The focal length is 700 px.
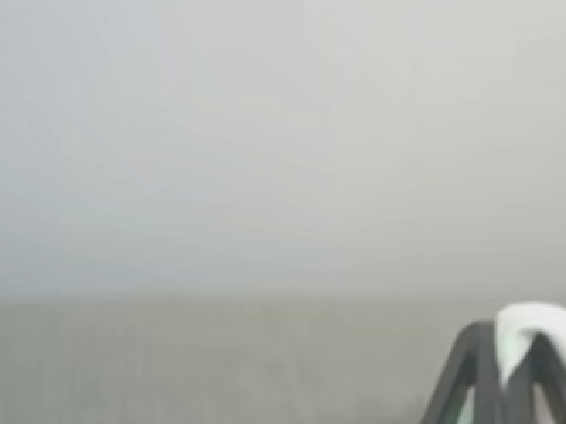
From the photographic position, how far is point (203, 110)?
499 mm

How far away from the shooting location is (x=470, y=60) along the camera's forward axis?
490 mm

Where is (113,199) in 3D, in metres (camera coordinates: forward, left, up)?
(0.531, 0.112, 0.009)

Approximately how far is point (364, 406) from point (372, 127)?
0.963ft

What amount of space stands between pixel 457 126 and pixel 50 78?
0.271 metres

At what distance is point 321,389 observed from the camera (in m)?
0.268

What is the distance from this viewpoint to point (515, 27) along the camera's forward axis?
1.566ft

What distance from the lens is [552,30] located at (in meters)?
0.480

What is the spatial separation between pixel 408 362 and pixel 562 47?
32.1 centimetres

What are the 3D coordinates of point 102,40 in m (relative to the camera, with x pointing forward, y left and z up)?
(0.466, 0.104, 0.105)

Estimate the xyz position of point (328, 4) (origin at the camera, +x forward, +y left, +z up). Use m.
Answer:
(0.460, -0.029, 0.136)

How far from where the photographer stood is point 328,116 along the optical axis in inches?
20.08

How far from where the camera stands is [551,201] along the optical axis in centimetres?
57.8

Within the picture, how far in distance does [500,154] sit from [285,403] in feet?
1.154

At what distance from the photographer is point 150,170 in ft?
1.713

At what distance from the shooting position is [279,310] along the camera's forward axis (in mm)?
306
